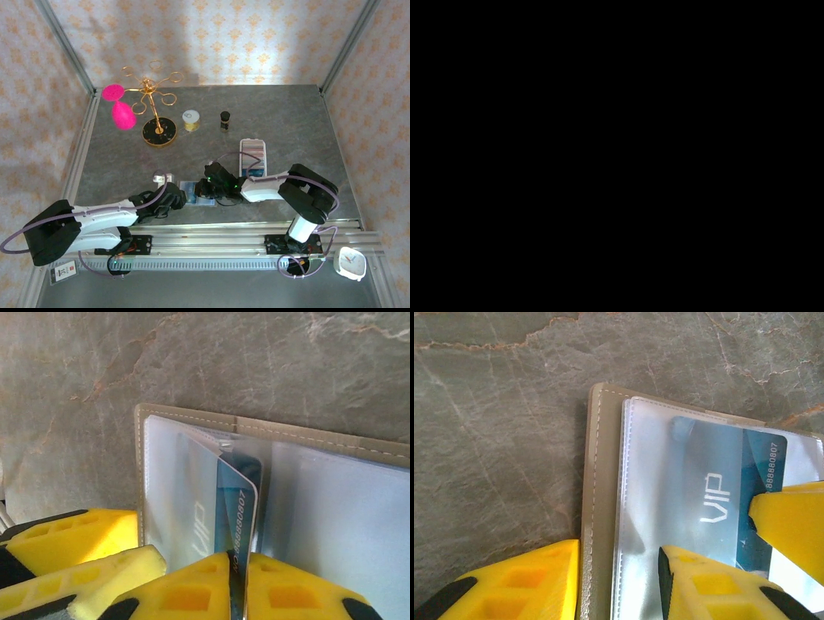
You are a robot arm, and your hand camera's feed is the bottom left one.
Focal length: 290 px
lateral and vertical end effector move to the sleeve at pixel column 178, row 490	1 in to the left / 0 in up.
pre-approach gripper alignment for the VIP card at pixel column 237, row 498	0 in to the left / 1 in up.
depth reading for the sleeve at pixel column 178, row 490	5 in.
